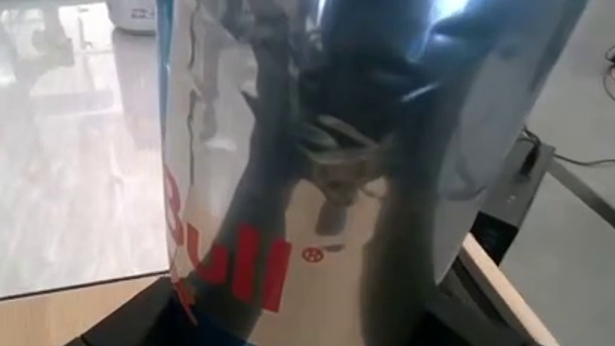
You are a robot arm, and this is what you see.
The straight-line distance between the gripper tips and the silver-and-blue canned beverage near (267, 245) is 0.043 m.
